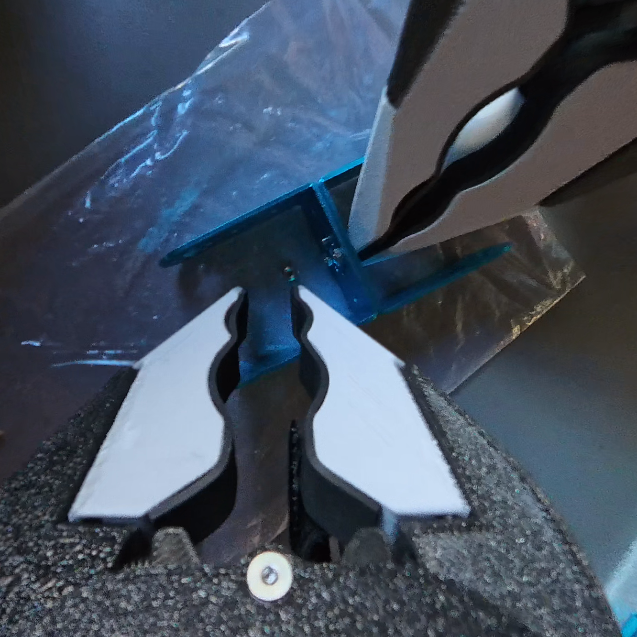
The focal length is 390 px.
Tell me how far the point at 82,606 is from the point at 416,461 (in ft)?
0.185

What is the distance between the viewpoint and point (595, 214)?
198 mm

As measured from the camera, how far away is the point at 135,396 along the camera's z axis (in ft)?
0.266

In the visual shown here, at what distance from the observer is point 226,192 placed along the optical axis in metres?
0.159

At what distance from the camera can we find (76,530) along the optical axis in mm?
55

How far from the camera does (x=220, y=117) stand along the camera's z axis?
0.517 ft

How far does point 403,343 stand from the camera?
0.178 m

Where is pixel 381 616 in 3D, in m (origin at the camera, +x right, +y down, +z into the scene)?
(0.007, 0.037, 0.048)

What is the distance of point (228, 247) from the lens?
16.0cm

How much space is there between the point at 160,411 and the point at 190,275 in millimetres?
89

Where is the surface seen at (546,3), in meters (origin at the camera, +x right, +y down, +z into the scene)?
(0.049, -0.069, 0.093)

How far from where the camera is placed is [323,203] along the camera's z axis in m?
0.141

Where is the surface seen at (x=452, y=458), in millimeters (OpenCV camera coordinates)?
(24, 26, 75)

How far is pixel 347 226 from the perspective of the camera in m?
0.153

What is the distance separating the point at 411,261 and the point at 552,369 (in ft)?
0.282
